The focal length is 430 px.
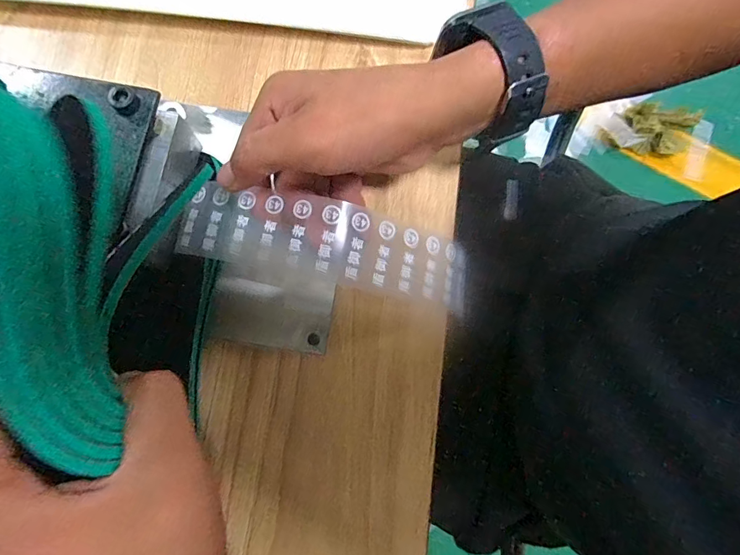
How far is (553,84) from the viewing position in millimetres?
215

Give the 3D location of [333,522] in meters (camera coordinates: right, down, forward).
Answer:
(-0.020, 0.131, 0.237)

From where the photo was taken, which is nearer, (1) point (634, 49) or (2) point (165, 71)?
(1) point (634, 49)

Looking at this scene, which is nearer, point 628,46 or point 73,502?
point 73,502

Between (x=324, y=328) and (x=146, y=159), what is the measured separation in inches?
5.14

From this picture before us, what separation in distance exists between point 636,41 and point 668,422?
26.8 cm

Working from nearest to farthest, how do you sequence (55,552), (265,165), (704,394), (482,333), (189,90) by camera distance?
1. (55,552)
2. (265,165)
3. (189,90)
4. (704,394)
5. (482,333)

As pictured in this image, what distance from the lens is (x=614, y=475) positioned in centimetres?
33.7

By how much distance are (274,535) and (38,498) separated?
0.136 metres

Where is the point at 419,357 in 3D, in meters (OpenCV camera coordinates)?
(0.027, 0.046, 0.253)

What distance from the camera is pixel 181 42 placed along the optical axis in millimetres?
277

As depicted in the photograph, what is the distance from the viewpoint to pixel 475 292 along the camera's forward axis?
1.442ft

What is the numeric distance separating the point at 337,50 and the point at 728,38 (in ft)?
0.693

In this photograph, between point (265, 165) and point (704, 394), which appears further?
point (704, 394)

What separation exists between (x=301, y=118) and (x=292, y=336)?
0.404 ft

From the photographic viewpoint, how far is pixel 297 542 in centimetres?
23.4

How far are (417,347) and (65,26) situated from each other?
0.313m

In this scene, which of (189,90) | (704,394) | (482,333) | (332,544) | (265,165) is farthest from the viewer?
(482,333)

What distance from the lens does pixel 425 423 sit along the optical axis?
0.246m

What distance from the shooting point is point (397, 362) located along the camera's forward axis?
0.823ft

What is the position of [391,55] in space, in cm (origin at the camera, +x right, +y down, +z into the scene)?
(1.3, -14.8, 28.5)

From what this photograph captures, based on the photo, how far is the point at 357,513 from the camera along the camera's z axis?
23.8 centimetres

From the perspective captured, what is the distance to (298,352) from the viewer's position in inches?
9.91
